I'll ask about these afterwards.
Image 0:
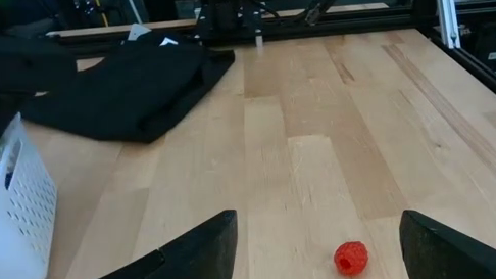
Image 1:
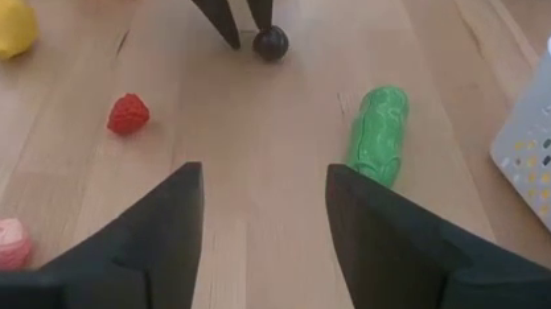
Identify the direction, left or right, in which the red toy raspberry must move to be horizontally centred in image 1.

right

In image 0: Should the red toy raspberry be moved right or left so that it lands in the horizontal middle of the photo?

left

